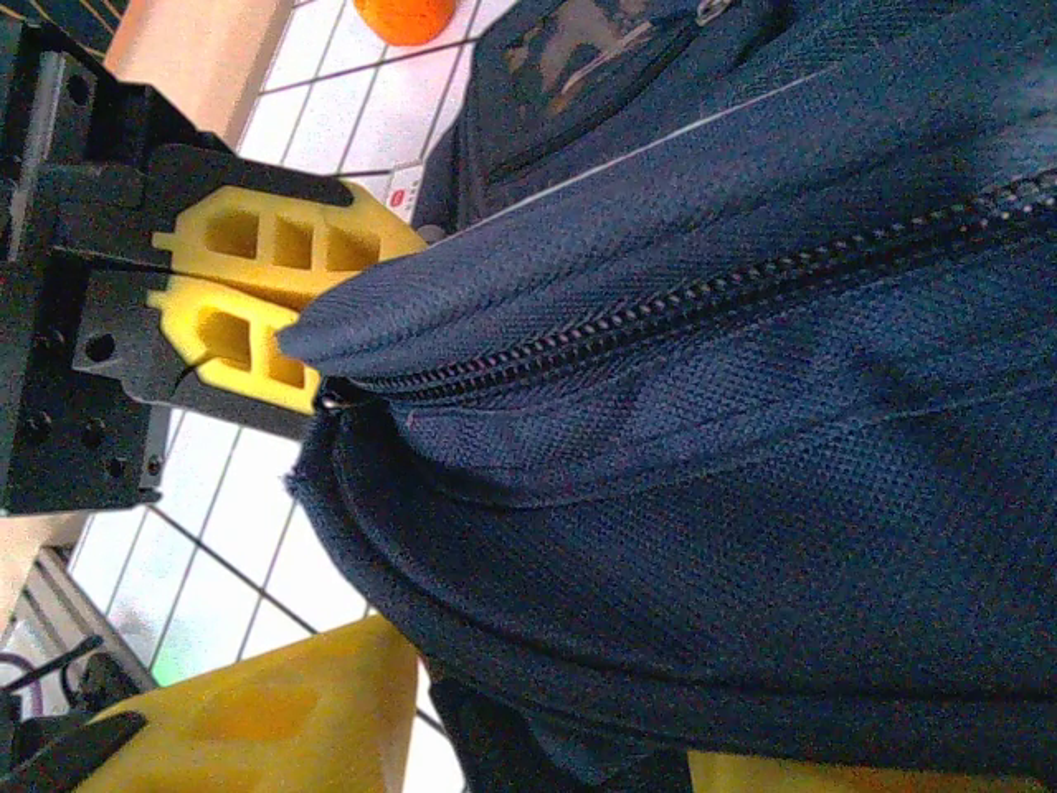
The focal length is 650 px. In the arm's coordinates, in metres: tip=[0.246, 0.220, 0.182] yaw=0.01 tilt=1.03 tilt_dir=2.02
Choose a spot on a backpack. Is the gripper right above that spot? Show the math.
Backpack: at (681, 453)
Going straight down, the gripper lands at: (542, 644)
Error right in the picture: about 0.029 m
Error up in the picture: about 0.019 m
Picture right, in the arm's axes = (cos(yaw), sin(yaw)) = (cos(0.01), sin(0.01)) = (1.000, 0.010)
Picture up, in the arm's axes = (-sin(yaw), cos(yaw)) = (-0.010, 1.000)
Move = error right * picture right + error up * picture up = 0.029 * (1.000, 0.010) + 0.019 * (-0.010, 1.000) = (0.029, 0.019) m
New position = tip + move = (0.246, 0.220) + (0.029, 0.019) = (0.275, 0.239) m
Distance to move = sqrt(0.029^2 + 0.019^2) = 0.035 m
Lined up (within 0.02 m)? 0.035 >= 0.02, so no
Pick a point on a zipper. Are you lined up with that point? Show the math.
Zipper: at (867, 255)
Going straight down, the gripper lands at: (542, 644)
Error right in the picture: about 0.053 m
Error up in the picture: about 0.032 m
Picture right, in the arm's axes = (cos(yaw), sin(yaw)) = (cos(0.01), sin(0.01)) = (1.000, 0.010)
Picture up, in the arm's axes = (-sin(yaw), cos(yaw)) = (-0.010, 1.000)
Move = error right * picture right + error up * picture up = 0.053 * (1.000, 0.010) + 0.032 * (-0.010, 1.000) = (0.053, 0.033) m
New position = tip + move = (0.246, 0.220) + (0.053, 0.033) = (0.299, 0.253) m
Distance to move = sqrt(0.053^2 + 0.033^2) = 0.062 m
Lined up (within 0.02 m)? 0.062 >= 0.02, so no
